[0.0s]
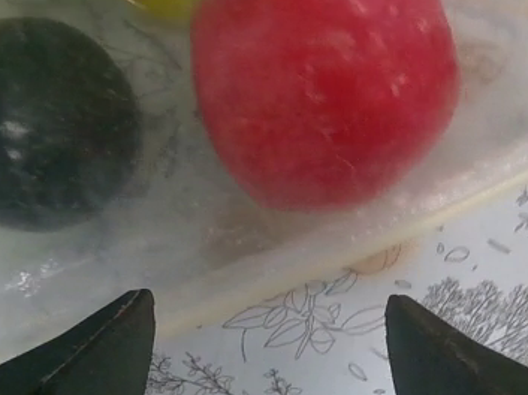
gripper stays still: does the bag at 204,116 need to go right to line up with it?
yep

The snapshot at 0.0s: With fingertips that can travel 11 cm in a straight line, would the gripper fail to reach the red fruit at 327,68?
nope

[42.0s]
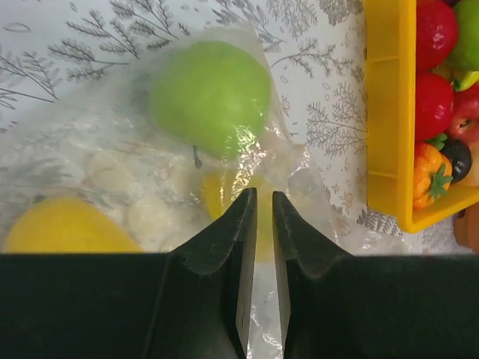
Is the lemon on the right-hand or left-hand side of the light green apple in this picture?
left

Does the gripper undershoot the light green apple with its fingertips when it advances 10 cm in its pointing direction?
nope

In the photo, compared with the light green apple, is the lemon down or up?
down

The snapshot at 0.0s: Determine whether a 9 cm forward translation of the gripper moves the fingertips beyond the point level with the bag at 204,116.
yep

